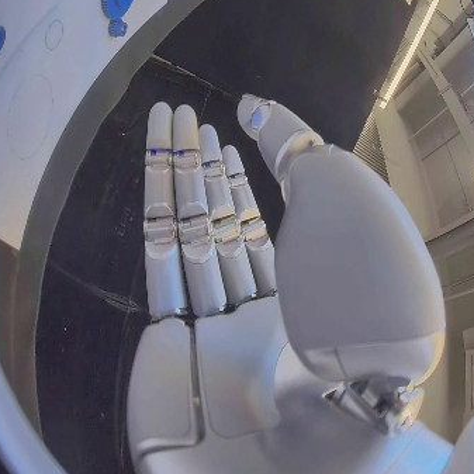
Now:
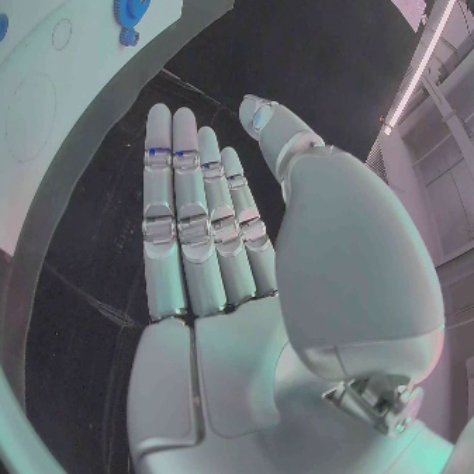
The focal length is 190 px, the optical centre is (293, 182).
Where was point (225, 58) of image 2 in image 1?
[216, 39]
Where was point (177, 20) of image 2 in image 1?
[164, 6]
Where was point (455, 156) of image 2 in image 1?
[451, 130]
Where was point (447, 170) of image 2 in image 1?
[444, 144]
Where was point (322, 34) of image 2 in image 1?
[313, 9]
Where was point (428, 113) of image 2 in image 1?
[424, 86]
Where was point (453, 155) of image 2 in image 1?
[449, 128]
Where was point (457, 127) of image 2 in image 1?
[453, 100]
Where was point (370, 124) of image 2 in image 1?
[365, 98]
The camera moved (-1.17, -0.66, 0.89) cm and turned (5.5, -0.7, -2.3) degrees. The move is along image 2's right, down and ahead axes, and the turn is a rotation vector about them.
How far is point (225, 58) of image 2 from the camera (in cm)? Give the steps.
Match in image 1: (216, 39)
Lens distortion: too large to triangulate
Depth by eye: about 83.0 cm
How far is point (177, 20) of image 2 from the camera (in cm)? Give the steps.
Match in image 1: (164, 6)
Lens distortion: too large to triangulate
Depth by eye: about 27.8 cm
